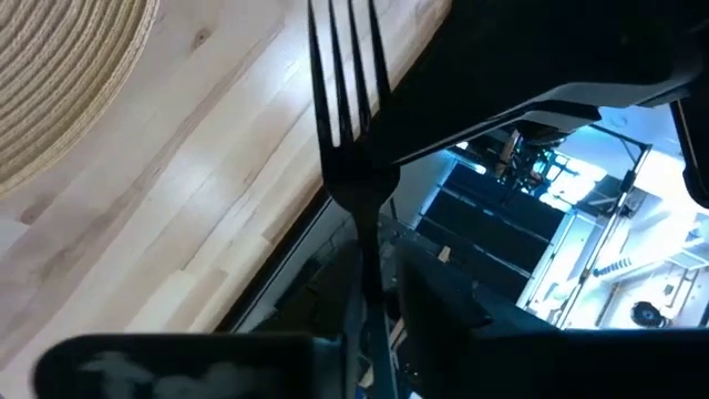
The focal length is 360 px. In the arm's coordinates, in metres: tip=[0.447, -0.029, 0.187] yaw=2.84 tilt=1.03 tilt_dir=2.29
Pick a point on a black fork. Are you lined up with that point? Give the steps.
Black fork: pixel (352, 166)
Spot straight below the gripper: (66, 73)
Offset right in the image ≈ 0.014 m
Offset up in the image ≈ 0.015 m (measured parallel to the ground, though from here the point appears below the landing spot)
Image right, in the arm's axes = (cos(yaw), sin(yaw)) = (cos(2.84), sin(2.84)) = (-0.955, 0.297)
Image up, in the arm's axes = (-sin(yaw), cos(yaw)) = (-0.297, -0.955)
Move = offset right · image right + offset up · image up = 0.014 · (-0.955, 0.297) + 0.015 · (-0.297, -0.955) = (-0.018, -0.010) m
Target = tip + move = (0.447, -0.029) + (-0.018, -0.010) = (0.429, -0.039) m
Distance to move = √((-0.018)² + (-0.010)²) = 0.021 m
Lined up (within 0.02 m)? 0.021 ≥ 0.02, so no
